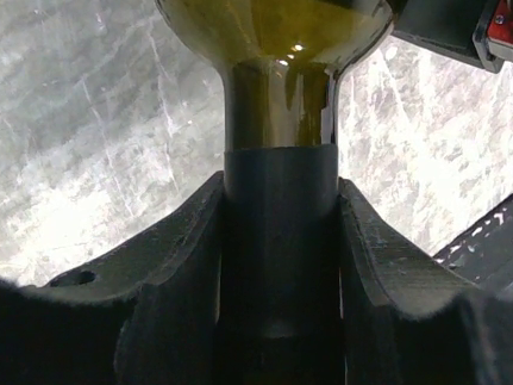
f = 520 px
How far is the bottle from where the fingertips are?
Close to 57 millimetres.

